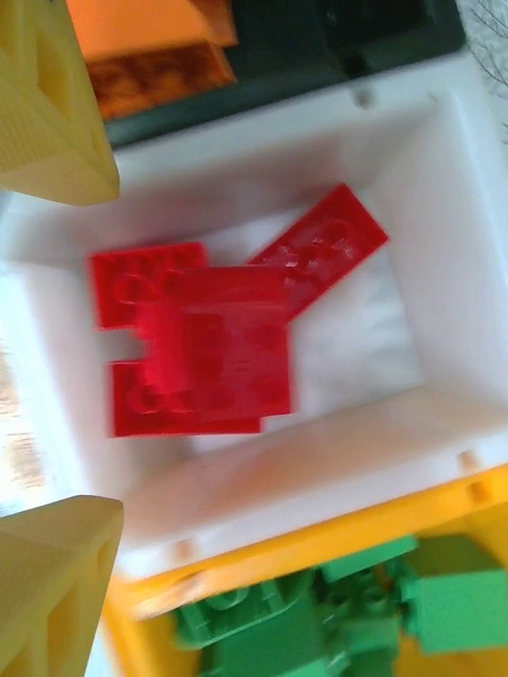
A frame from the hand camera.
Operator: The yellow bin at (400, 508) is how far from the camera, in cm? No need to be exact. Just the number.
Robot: 12
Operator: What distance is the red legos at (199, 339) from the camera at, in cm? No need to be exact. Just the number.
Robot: 14
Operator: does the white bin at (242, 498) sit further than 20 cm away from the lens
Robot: no
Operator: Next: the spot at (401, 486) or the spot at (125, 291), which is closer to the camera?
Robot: spot at (401, 486)
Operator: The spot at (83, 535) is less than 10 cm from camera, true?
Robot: yes
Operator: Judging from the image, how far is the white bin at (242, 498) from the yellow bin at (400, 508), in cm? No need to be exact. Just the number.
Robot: 5
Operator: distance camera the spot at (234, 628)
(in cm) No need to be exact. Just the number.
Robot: 15
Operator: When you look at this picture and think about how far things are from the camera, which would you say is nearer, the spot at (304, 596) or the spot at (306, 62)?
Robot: spot at (306, 62)
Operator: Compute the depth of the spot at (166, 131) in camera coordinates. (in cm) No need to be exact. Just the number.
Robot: 12
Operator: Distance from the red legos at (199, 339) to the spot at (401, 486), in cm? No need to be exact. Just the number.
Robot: 8
